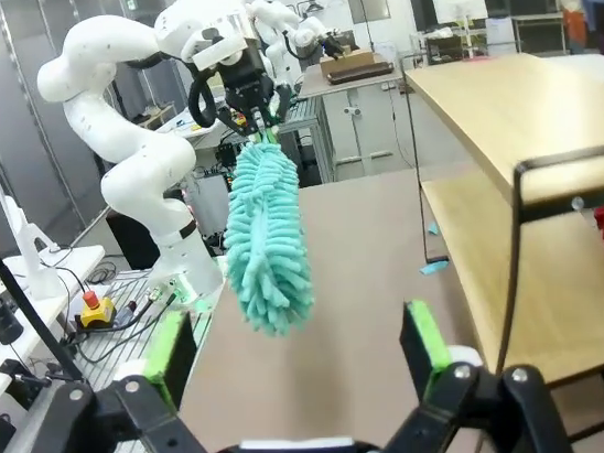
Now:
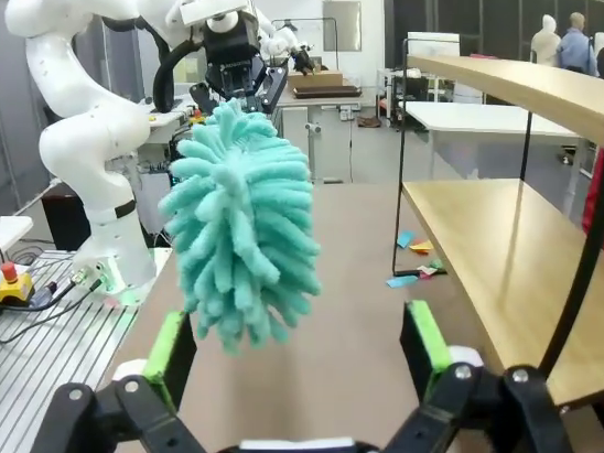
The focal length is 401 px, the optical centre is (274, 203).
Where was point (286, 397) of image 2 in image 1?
[337, 380]
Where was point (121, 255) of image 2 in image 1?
[190, 269]
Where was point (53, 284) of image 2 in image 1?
[132, 303]
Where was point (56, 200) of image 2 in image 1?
[120, 216]
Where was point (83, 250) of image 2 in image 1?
[155, 270]
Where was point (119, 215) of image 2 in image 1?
[183, 236]
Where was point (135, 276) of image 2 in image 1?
[204, 285]
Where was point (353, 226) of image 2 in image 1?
[391, 215]
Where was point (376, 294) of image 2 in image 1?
[412, 280]
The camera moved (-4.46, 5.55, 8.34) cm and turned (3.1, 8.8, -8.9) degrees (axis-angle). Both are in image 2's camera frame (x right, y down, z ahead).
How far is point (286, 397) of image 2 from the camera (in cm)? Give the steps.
Match in image 1: (337, 380)
Lens distortion: too large to triangulate
Depth by eye: about 41.6 cm
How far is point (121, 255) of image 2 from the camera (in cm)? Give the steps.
Match in image 1: (190, 269)
Lens distortion: too large to triangulate
Depth by eye: about 83.2 cm
